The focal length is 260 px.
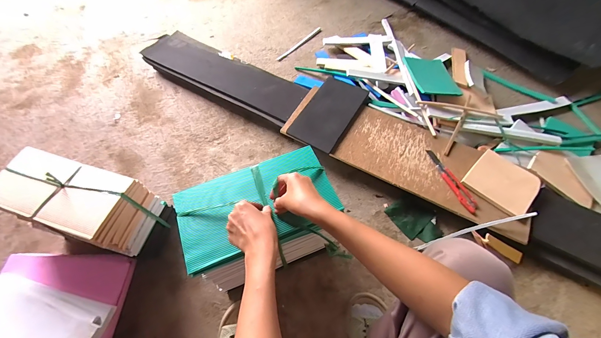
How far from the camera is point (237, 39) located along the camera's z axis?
118.1 centimetres

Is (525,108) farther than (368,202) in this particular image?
Yes

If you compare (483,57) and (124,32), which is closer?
(483,57)

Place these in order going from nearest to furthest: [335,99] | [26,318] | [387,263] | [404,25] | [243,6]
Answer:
[387,263], [26,318], [335,99], [404,25], [243,6]

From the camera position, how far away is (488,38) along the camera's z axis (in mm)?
1025

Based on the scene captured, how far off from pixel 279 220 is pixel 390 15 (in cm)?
120.8

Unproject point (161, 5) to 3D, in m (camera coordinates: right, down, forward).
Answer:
(-0.716, -0.844, 1.359)

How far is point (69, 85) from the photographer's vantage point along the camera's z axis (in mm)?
1054

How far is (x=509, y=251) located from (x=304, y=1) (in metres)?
1.349

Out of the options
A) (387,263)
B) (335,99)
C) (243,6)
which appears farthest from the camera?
(243,6)

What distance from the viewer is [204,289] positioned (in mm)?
644

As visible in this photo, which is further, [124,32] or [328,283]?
[124,32]

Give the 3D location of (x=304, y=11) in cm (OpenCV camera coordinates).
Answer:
(2.0, -76.6, 128.4)

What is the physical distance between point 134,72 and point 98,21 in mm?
533

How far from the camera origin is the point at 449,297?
270 millimetres

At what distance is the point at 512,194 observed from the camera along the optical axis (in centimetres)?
67.1

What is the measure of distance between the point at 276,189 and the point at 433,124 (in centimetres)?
62.6

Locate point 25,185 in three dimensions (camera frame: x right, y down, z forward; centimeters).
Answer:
(-55.7, 3.3, 53.3)

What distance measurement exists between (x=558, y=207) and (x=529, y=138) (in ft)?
0.735

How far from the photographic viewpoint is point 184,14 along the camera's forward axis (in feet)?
4.284

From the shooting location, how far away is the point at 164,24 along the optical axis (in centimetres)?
124.4

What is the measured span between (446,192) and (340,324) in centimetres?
42.5

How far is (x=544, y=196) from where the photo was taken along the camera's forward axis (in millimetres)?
705
